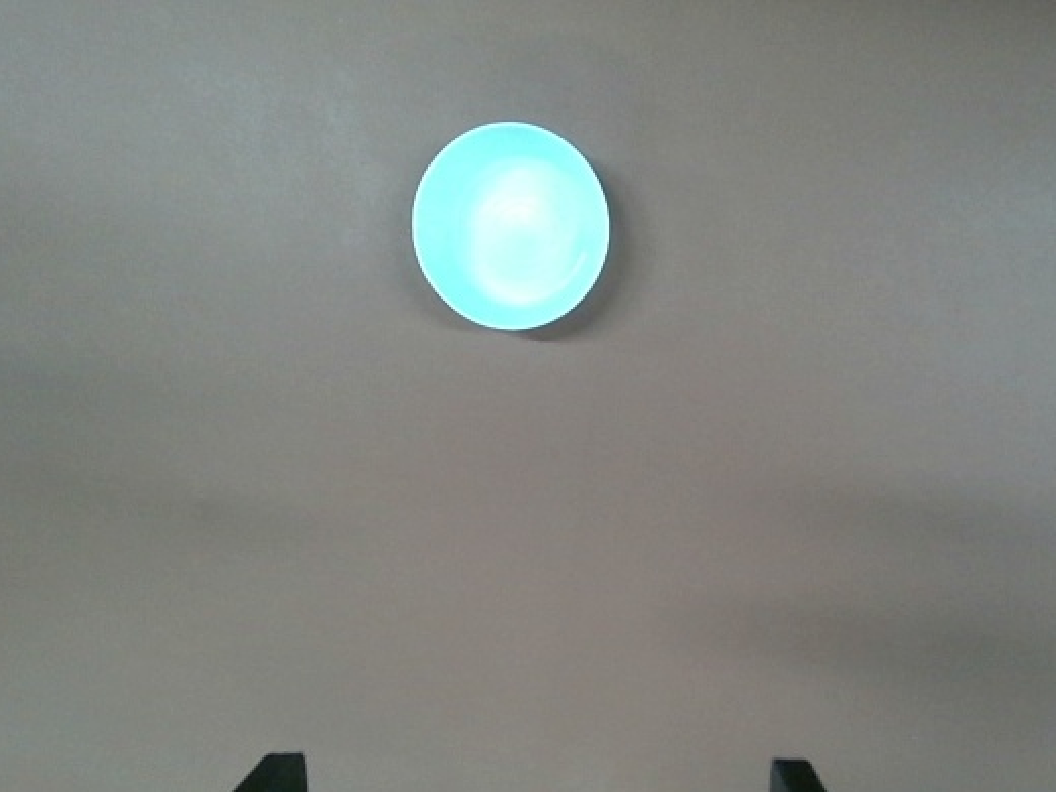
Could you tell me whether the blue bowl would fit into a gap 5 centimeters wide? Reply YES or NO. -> NO
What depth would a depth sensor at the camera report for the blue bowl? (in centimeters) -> Looks like 50.4 centimeters.
